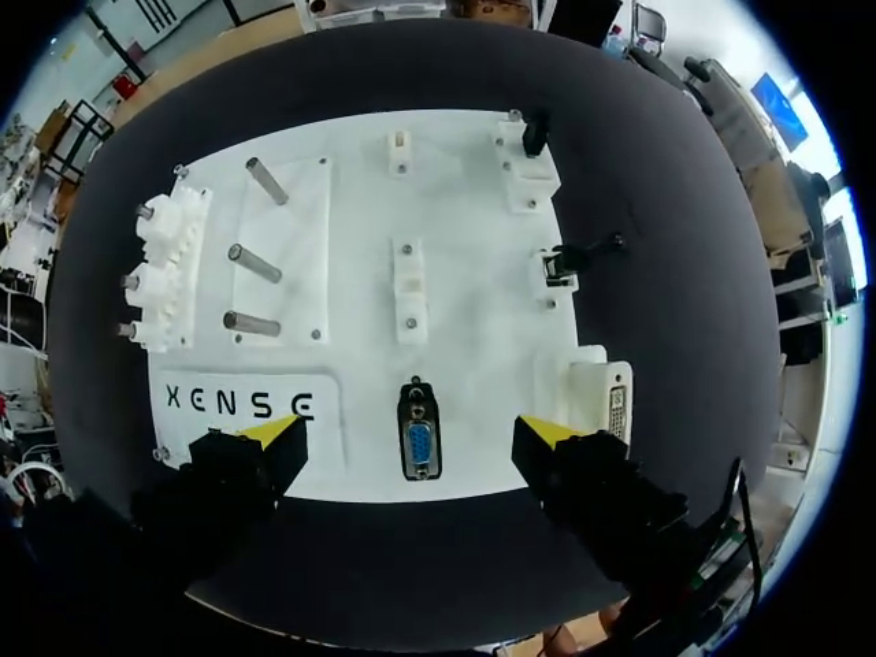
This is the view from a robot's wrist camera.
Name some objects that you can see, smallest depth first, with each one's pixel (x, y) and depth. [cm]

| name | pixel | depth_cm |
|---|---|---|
| metal peg | [234, 320] | 10.2 |
| white plastic block | [586, 392] | 10.3 |
| metal peg | [237, 253] | 10.5 |
| metal peg | [256, 169] | 11.4 |
| white plastic block | [542, 292] | 14.3 |
| white plastic block | [531, 184] | 14.5 |
| white assembly board | [296, 304] | 14.6 |
| white plastic block | [408, 262] | 15.4 |
| white plastic block | [400, 141] | 15.5 |

